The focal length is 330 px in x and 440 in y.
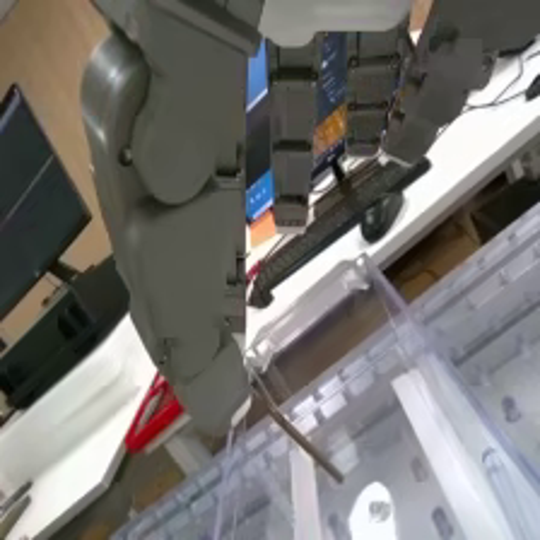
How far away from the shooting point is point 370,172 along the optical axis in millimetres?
850

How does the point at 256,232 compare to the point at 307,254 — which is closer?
the point at 307,254

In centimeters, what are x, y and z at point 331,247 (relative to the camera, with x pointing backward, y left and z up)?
(-70.3, -12.3, 3.5)

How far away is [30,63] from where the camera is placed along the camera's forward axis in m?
2.519

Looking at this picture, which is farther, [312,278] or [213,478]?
[312,278]

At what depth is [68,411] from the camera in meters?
0.941

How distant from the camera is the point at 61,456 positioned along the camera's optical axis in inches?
38.92

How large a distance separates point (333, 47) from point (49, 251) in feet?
3.087

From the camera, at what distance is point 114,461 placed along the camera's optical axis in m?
0.688

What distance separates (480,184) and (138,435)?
678 mm

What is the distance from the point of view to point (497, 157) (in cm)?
51.4

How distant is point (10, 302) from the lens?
3.571ft

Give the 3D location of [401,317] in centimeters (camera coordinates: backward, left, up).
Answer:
(-16.8, -6.5, -1.8)

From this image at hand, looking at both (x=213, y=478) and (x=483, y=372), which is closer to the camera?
(x=483, y=372)

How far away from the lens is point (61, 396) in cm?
92.5

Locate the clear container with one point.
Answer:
(317, 304)

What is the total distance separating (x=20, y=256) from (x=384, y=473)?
121.6 cm

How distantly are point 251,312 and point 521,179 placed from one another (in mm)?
813
